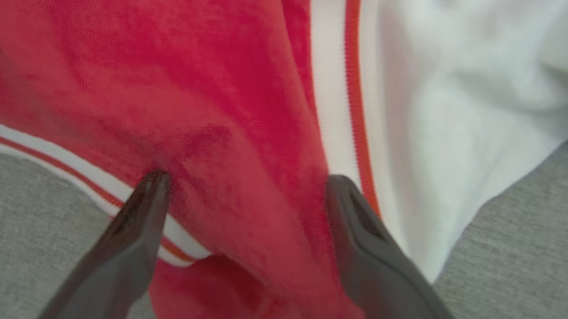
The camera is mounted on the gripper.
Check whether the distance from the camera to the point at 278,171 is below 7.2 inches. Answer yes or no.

yes

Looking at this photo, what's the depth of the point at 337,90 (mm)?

The point at 337,90 sits about 105 millimeters away.

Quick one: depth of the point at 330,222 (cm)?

9.9 centimeters, roughly.

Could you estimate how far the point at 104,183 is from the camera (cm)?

11.0 centimeters, roughly.

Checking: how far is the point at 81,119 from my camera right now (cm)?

Depth: 9.8 centimeters.

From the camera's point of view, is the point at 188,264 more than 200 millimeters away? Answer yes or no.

no

